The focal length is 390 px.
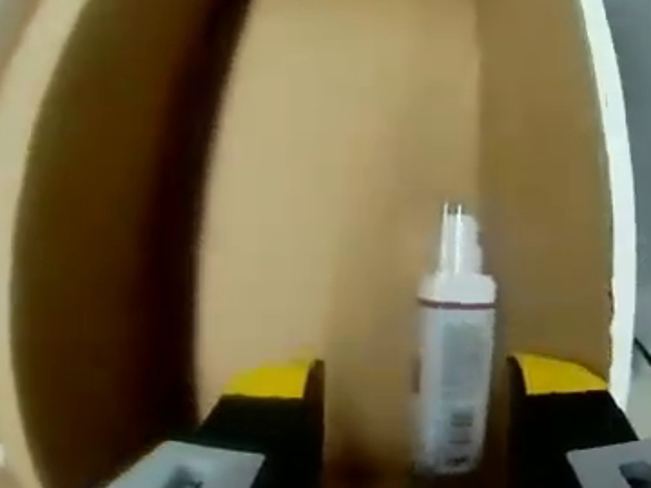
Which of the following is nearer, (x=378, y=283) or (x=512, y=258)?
(x=512, y=258)

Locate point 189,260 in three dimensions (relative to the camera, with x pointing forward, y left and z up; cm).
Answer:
(16.1, 6.0, -0.8)

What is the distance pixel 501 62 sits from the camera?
14.1cm

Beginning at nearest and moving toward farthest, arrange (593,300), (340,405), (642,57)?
(593,300) → (340,405) → (642,57)

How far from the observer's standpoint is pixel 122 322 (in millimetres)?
128

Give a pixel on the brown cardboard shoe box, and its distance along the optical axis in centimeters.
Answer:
(95,176), 10.9 centimeters

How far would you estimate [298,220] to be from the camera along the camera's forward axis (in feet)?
0.538

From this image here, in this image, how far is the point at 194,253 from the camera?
162 mm

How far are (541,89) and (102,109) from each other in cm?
15.1

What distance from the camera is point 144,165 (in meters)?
0.137

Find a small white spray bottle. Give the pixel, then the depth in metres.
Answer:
[456,336], 0.132 metres

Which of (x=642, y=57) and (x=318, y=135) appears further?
(x=642, y=57)

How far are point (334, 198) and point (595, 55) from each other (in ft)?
0.382

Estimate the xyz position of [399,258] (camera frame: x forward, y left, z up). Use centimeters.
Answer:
(16.2, -3.2, -0.6)

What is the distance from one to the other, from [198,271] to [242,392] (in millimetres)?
79

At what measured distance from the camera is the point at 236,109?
0.549ft

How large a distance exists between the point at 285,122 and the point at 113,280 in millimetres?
100

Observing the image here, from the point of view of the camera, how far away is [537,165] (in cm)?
11.3

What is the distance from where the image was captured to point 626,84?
207 millimetres
